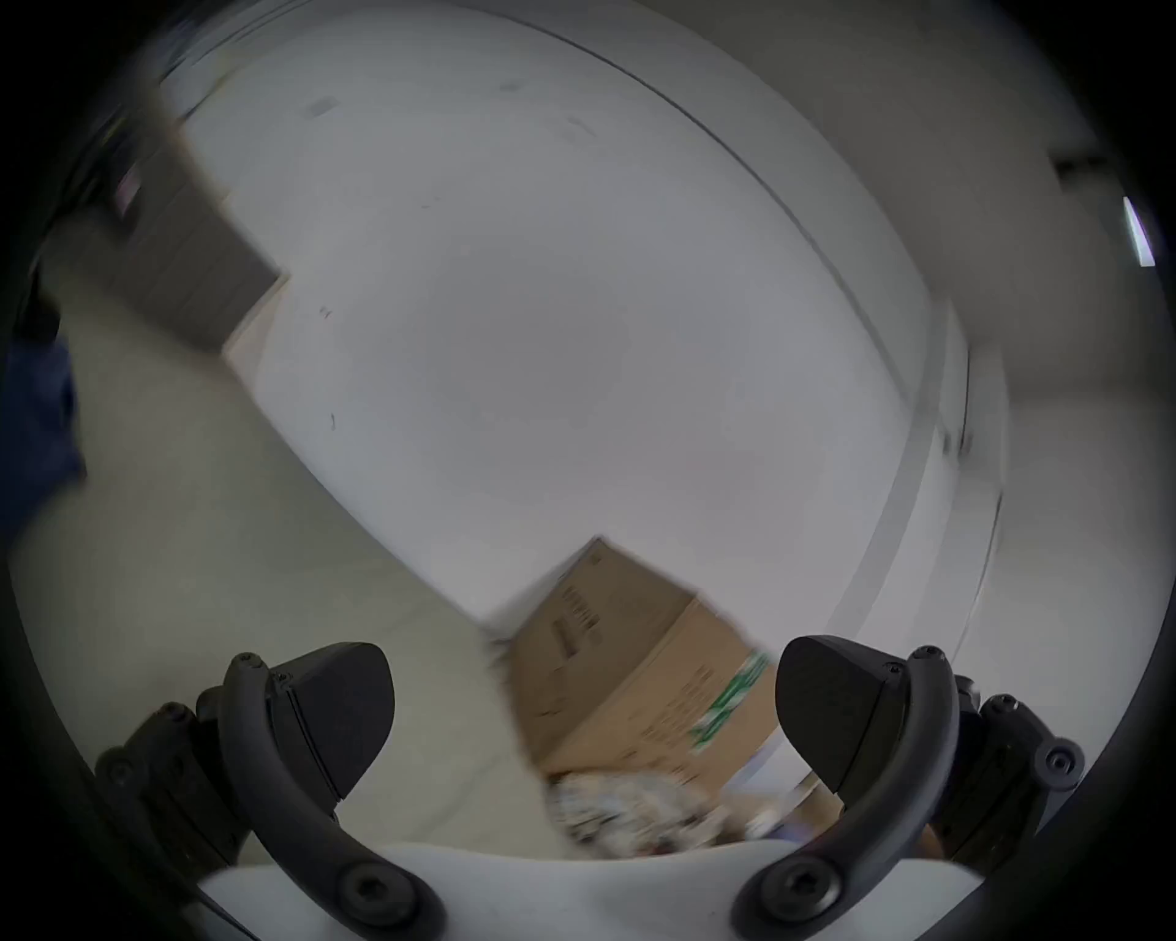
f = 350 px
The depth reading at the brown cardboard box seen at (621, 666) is 601 mm.
